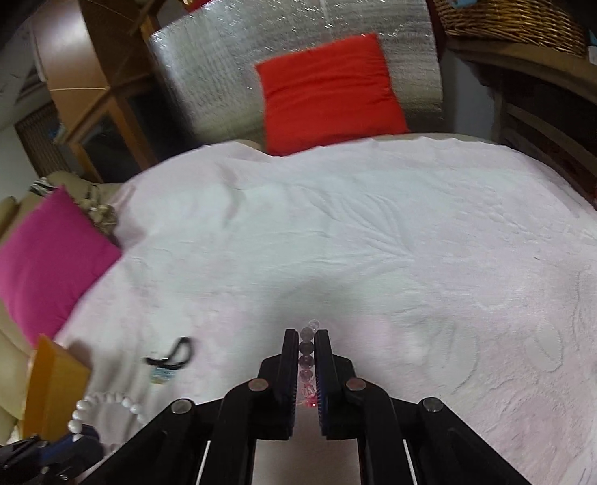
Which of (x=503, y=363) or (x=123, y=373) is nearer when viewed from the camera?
(x=503, y=363)

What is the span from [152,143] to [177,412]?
1.027 m

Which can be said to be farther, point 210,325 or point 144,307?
point 144,307

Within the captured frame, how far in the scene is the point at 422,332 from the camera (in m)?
0.175

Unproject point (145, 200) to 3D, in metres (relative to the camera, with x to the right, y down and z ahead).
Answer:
(-0.398, -0.120, 0.561)

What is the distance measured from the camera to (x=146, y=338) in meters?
0.270

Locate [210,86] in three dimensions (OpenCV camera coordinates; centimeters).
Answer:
(-33.7, -61.6, 79.3)

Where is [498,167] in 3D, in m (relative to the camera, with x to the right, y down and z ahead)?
(0.341, -0.142, 0.314)

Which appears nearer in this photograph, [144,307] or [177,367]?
[177,367]

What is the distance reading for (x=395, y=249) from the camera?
0.818 feet

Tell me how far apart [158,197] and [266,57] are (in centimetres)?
60.6

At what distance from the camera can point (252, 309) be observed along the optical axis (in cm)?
24.4

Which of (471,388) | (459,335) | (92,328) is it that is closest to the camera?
(471,388)

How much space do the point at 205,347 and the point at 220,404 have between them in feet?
0.622

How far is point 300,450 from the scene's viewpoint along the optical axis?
0.442ft

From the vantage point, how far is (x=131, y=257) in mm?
454

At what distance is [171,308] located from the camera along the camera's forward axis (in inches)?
11.44

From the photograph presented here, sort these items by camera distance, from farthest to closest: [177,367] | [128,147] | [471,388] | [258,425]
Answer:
[128,147], [177,367], [471,388], [258,425]

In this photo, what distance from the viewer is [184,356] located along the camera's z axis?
0.765 ft

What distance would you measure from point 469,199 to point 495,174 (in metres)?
0.110

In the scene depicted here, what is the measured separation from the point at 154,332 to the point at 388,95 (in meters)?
0.764

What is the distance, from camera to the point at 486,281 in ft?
0.613

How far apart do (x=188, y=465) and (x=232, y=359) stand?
0.180 m
